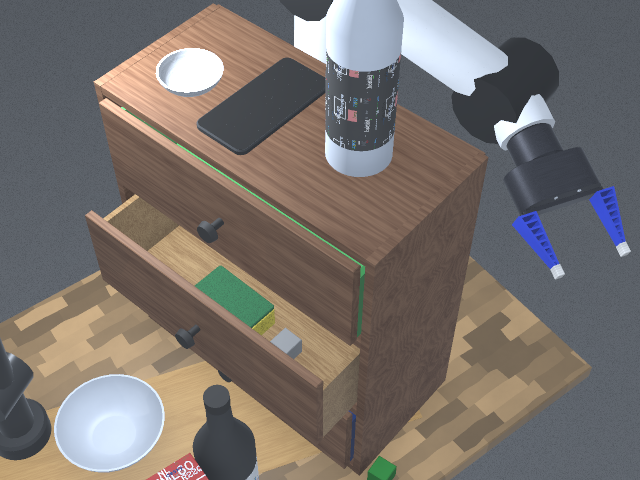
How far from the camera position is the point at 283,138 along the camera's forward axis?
109.6 centimetres

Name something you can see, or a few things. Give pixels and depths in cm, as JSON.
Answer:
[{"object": "bowl", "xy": [189, 72], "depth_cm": 116.3}, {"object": "bottle", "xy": [224, 441], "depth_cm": 112.2}]

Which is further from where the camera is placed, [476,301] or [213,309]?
[476,301]

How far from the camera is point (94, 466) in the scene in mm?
1331

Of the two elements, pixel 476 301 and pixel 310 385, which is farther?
pixel 476 301

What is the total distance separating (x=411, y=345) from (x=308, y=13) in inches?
17.05

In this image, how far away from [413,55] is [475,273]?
477mm

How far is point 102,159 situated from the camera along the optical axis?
2.60 metres

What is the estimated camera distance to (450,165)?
1069mm

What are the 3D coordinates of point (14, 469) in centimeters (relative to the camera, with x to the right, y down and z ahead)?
(-42.9, 32.2, 134.7)

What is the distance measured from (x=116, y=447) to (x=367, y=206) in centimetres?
58.1

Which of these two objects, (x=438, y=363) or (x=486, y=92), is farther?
(x=438, y=363)

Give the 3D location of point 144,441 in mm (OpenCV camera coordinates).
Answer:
(-250, 287, 1366)

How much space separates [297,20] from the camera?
1.23 meters

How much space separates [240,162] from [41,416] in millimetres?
540

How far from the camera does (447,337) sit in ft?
4.36

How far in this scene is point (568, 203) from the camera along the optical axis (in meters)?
1.23

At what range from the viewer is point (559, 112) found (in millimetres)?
2720
